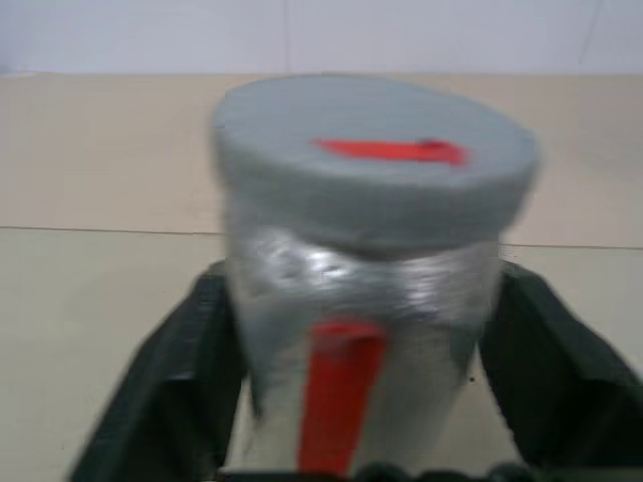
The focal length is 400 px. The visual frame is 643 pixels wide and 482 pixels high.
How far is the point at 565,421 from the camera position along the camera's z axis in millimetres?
62

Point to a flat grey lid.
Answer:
[372,166]

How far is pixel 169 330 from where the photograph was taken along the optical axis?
0.064 meters

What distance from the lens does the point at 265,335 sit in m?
0.063

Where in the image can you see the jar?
[362, 332]

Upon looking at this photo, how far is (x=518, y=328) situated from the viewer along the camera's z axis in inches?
2.83

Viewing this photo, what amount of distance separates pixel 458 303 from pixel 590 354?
0.077ft

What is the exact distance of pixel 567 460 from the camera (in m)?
0.063

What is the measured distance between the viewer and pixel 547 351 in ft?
0.215

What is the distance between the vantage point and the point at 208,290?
2.82 inches

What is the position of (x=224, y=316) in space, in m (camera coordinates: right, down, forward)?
(-0.017, 0.013, 0.068)

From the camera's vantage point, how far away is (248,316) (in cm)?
6.5

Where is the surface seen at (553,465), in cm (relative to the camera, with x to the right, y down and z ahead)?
(3.7, 3.6, 6.3)
